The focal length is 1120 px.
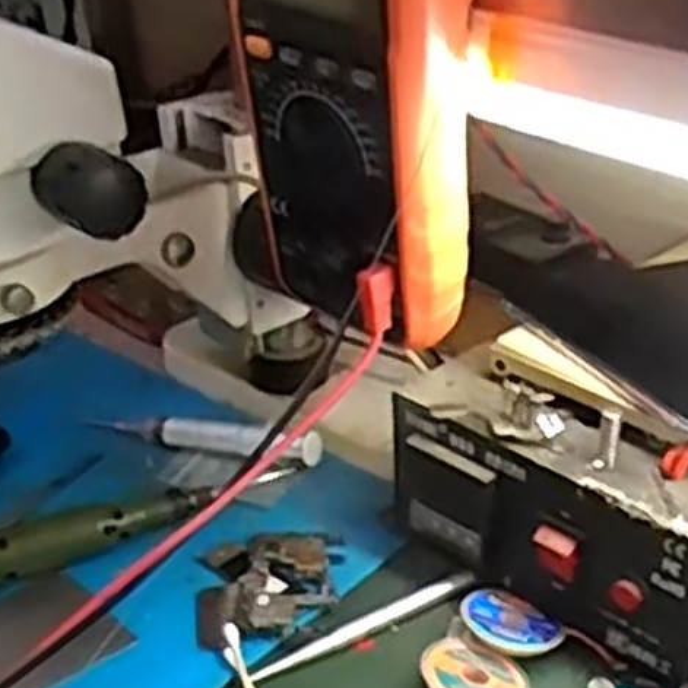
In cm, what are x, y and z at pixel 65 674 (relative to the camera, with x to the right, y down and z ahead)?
(-11.4, 13.6, 45.8)

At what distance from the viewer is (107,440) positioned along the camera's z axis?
623 mm

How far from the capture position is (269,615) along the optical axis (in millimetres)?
488

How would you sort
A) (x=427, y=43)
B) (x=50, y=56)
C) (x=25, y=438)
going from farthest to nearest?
(x=25, y=438) → (x=50, y=56) → (x=427, y=43)

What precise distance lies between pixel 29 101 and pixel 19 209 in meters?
0.044

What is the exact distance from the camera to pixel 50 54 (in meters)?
0.436

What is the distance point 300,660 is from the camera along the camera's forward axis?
1.554ft

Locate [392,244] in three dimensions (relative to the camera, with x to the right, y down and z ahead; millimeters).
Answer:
(18, -34, 414)

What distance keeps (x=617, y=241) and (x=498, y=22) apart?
0.290 m

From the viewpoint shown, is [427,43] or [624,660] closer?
[427,43]

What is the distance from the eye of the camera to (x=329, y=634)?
484mm

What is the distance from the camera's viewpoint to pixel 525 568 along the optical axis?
488 millimetres

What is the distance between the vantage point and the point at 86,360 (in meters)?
0.692

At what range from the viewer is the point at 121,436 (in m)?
0.625

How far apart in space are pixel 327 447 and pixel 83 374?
0.537 feet

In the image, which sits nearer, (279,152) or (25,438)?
(279,152)

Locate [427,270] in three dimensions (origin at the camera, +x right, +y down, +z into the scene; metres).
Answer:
(0.031, -0.026, 0.418)

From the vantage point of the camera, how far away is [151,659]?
1.589ft

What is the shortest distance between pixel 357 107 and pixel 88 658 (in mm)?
244

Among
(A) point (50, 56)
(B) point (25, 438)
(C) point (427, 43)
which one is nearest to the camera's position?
(C) point (427, 43)

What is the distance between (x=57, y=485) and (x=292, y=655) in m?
0.189

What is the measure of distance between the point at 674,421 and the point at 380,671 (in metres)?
0.162
